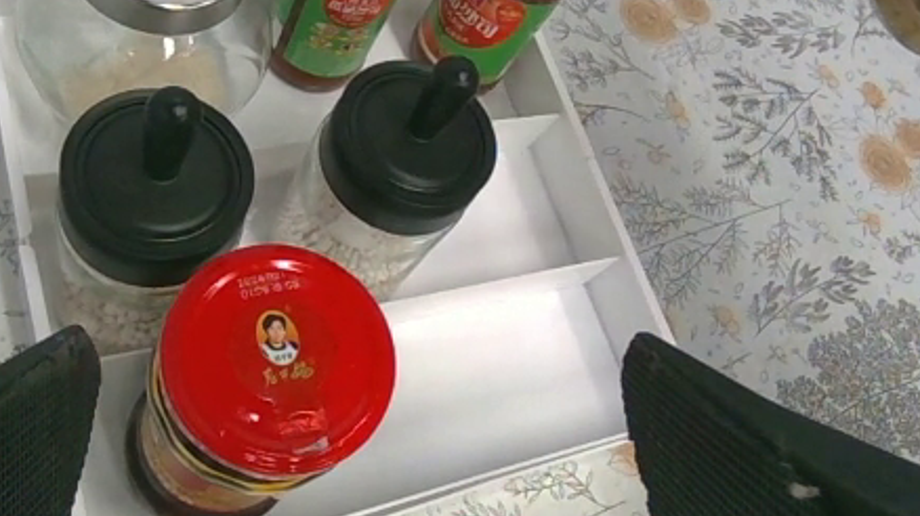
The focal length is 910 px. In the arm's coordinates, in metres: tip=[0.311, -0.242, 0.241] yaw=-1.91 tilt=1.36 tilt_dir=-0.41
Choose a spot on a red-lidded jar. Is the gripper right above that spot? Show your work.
Red-lidded jar: pixel (263, 403)
Spot straight below the gripper: (239, 475)
Error right in the image ≈ 0.003 m
Error up in the image ≈ 0.017 m
Image right, in the arm's axes = (cos(yaw), sin(yaw)) = (cos(-1.91), sin(-1.91)) = (-0.333, -0.943)
Image up, in the arm's axes = (-sin(yaw), cos(yaw)) = (0.943, -0.333)
Move = error right × image right + error up × image up = 0.003 × (-0.333, -0.943) + 0.017 × (0.943, -0.333) = (0.015, -0.008) m
Target = tip + move = (0.311, -0.242) + (0.015, -0.008) = (0.326, -0.250) m
Distance to move = √(0.015² + (-0.008)²) = 0.017 m
Lined up (within 0.02 m)? 0.017 < 0.02, so yes
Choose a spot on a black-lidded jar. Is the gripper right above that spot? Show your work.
Black-lidded jar: pixel (158, 166)
Spot straight below the gripper: (239, 475)
Error right in the image ≈ -0.030 m
Error up in the image ≈ 0.092 m
Image right, in the arm's axes = (cos(yaw), sin(yaw)) = (cos(-1.91), sin(-1.91)) = (-0.333, -0.943)
Image up, in the arm's axes = (-sin(yaw), cos(yaw)) = (0.943, -0.333)
Move = error right × image right + error up × image up = -0.030 × (-0.333, -0.943) + 0.092 × (0.943, -0.333) = (0.097, -0.002) m
Target = tip + move = (0.311, -0.242) + (0.097, -0.002) = (0.408, -0.244) m
Distance to move = √(0.097² + (-0.002)²) = 0.097 m
Lined up (within 0.02 m)? 0.097 ≥ 0.02, so no
